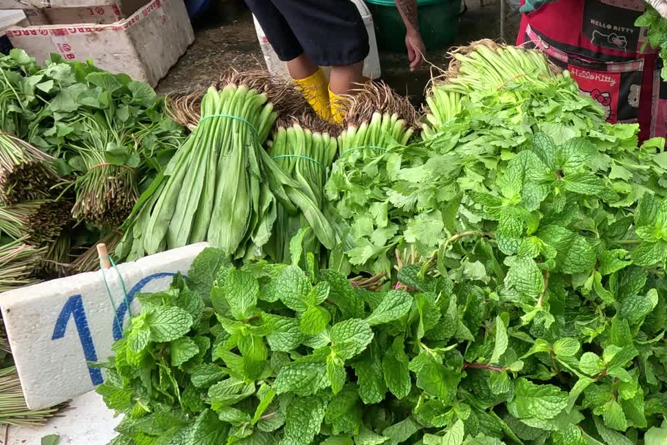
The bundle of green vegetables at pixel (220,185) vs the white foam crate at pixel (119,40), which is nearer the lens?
the bundle of green vegetables
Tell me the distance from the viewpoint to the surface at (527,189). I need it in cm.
47.4cm
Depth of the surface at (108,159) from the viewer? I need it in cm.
76.2cm
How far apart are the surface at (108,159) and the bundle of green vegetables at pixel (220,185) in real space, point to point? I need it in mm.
154mm
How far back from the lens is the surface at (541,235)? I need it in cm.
46.6cm
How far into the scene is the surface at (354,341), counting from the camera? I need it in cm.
43.0cm
